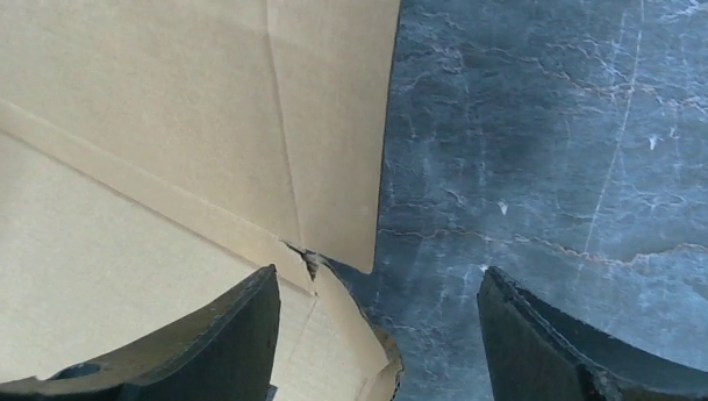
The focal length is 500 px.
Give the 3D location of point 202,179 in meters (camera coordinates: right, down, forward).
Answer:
(-0.053, -0.007, 0.183)

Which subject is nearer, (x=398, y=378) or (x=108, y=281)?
(x=398, y=378)

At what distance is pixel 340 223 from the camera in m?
0.158

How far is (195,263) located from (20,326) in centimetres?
9.4

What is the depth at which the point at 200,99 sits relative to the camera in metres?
0.152

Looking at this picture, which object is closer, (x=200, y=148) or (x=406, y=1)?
(x=200, y=148)

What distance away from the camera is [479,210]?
7.45 inches

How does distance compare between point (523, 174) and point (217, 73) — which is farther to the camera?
point (523, 174)

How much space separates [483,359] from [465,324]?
0.58 inches

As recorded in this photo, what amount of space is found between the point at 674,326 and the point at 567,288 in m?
0.039

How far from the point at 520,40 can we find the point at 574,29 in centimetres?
2.0

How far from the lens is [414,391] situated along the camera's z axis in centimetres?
19.3

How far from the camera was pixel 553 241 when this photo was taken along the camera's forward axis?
182mm

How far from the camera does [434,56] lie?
7.70 inches

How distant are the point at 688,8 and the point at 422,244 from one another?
0.128 meters

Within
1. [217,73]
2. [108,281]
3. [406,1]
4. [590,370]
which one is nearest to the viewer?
[590,370]

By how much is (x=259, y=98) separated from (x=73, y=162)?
13.0 cm

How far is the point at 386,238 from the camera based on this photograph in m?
0.198

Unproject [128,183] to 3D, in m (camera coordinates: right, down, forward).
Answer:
(-0.092, -0.007, 0.212)

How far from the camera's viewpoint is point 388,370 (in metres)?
0.189

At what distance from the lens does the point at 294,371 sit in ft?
0.638

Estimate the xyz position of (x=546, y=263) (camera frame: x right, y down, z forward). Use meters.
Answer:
(0.072, 0.023, 0.182)

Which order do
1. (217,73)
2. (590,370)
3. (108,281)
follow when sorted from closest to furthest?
(590,370) → (217,73) → (108,281)
